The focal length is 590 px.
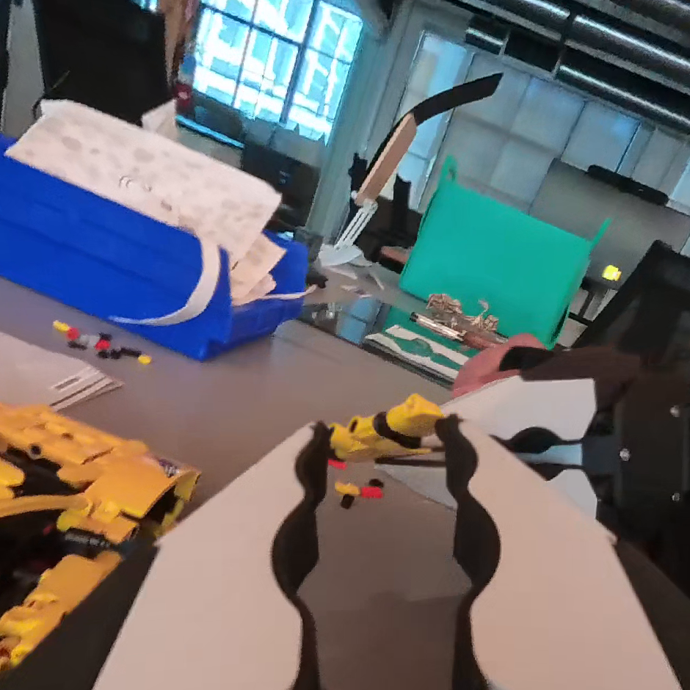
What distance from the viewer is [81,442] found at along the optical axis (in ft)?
0.91

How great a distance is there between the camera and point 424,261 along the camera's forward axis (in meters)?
1.47

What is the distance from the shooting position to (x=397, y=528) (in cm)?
37.3

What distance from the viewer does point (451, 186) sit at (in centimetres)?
146.3

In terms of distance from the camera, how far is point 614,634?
0.07m

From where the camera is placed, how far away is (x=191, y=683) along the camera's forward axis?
0.215 feet

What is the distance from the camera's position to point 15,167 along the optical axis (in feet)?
1.80
